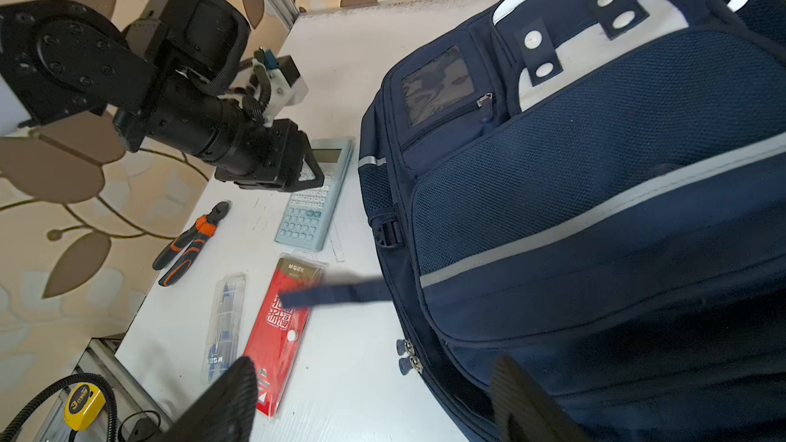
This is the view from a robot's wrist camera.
I want to add a text label beside the calculator near (303, 226) on its side away from the gripper. Should it go to the left or right of the calculator near (303, 226)?
[1] right
[2] left
Answer:
[2] left
To close the horizontal gap between the calculator near (303, 226) and the gripper by moving only the gripper, should it be shifted left or right?
[1] left
[2] right
Answer:
[1] left
